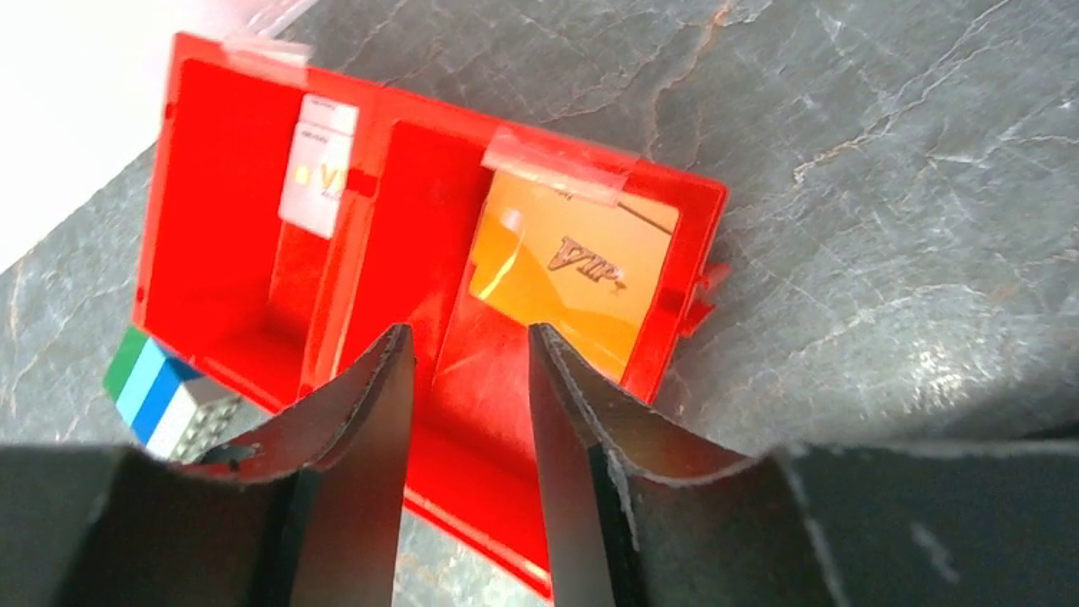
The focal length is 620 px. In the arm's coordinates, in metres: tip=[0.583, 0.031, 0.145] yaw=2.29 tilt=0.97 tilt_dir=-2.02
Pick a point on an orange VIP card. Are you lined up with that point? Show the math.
Orange VIP card: pixel (566, 251)
Spot straight below the gripper: (617, 302)
Gap right in the image ≈ -0.021 m
Gap up in the image ≈ 0.021 m
Image right, in the arm's axes = (cos(yaw), sin(yaw)) = (cos(2.29), sin(2.29)) = (-0.659, 0.752)
Image up, in the arm's axes = (-sin(yaw), cos(yaw)) = (-0.752, -0.659)
Move = gap right × image right + gap up × image up = -0.021 × (-0.659, 0.752) + 0.021 × (-0.752, -0.659) = (-0.002, -0.030) m
Target = tip + move = (0.583, 0.031) + (-0.002, -0.030) = (0.581, 0.001) m
Length of the move = √((-0.002)² + (-0.030)²) = 0.030 m
Lined up (within 0.02 m)? 0.030 ≥ 0.02, so no
